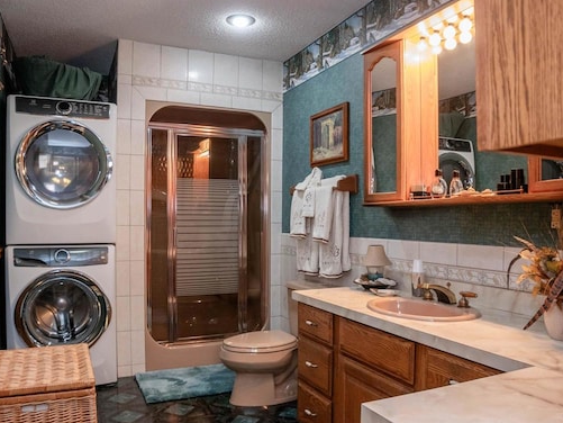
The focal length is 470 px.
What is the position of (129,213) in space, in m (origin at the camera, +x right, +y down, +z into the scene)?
(-1.14, 0.01, 3.51)

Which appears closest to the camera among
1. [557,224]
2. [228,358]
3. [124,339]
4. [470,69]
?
[557,224]

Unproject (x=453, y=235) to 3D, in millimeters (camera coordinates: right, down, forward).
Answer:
(845, 120, 2308)

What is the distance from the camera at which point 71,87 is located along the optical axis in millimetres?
3486

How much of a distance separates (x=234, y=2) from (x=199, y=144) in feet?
4.22

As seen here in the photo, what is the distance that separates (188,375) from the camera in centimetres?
347

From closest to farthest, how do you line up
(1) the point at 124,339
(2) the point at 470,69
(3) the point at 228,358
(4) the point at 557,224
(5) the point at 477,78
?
(5) the point at 477,78, (4) the point at 557,224, (2) the point at 470,69, (3) the point at 228,358, (1) the point at 124,339

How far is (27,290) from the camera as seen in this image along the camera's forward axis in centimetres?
303

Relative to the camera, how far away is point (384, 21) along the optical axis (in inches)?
110

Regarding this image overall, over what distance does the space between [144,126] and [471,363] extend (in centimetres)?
287

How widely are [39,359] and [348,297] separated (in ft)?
4.88

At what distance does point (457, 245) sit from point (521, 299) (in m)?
0.41

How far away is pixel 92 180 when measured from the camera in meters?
3.26

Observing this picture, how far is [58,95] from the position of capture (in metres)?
3.46

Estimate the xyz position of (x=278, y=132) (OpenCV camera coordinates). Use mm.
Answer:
(-29, -675, 4015)

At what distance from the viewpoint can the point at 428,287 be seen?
2307 millimetres

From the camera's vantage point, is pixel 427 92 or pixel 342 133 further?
pixel 342 133

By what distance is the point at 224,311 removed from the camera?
13.0 ft

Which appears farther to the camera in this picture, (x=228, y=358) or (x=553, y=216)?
(x=228, y=358)

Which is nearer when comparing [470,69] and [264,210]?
[470,69]

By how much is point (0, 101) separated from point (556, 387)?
11.2 ft

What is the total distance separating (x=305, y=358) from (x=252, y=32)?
2.24 meters

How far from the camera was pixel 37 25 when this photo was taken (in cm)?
329
